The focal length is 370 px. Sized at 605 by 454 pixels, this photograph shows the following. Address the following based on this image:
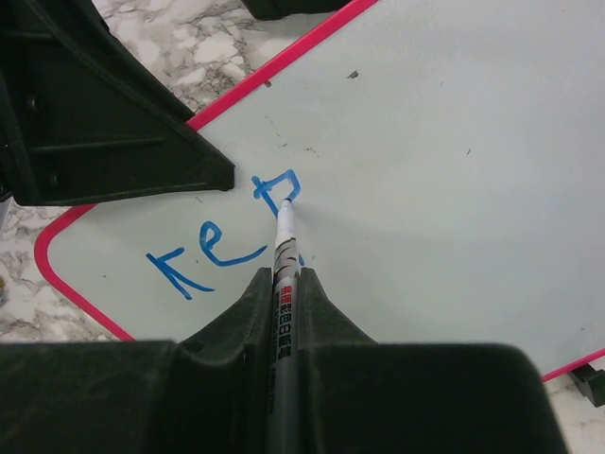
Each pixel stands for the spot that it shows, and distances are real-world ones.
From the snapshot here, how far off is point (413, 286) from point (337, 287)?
4.4cm

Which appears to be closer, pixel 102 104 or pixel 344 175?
pixel 102 104

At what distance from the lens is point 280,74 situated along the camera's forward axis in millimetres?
153

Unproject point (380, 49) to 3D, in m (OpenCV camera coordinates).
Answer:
(0.031, -0.075, 0.153)

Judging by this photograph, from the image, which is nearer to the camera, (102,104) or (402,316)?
(102,104)

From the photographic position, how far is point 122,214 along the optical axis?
0.17 metres

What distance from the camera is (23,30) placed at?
12.7 centimetres

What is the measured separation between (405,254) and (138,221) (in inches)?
5.39

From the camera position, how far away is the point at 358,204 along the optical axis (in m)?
0.18

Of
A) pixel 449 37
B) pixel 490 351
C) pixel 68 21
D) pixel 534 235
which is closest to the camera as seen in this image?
pixel 490 351

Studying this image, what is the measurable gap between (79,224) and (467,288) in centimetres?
20.9

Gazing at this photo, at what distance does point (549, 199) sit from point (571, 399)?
0.583 feet

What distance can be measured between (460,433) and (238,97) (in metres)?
0.15

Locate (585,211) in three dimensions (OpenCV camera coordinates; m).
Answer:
(0.154, -0.010, 0.201)

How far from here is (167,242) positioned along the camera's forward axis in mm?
183

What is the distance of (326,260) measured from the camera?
0.20 meters

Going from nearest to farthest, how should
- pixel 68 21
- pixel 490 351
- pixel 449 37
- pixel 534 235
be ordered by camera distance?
pixel 490 351, pixel 68 21, pixel 449 37, pixel 534 235

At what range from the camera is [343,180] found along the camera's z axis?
178 millimetres

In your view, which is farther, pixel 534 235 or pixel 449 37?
pixel 534 235

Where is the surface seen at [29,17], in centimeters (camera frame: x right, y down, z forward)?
(-9.5, -7.3, 12.6)

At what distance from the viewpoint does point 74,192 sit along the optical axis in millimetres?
157

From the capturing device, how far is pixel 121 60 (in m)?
0.15

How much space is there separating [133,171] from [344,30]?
10.6cm
